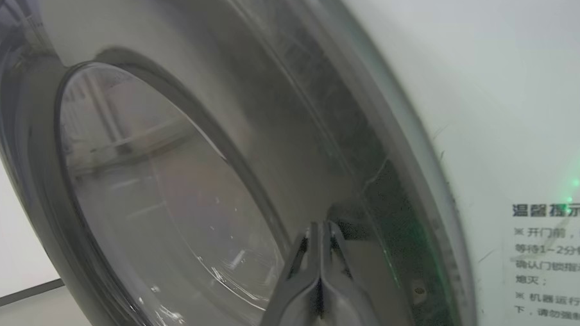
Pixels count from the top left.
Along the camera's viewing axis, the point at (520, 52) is 82 mm out.
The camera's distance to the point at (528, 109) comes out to 85 mm.
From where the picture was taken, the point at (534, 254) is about 94 mm away.
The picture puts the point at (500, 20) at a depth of 83 mm.
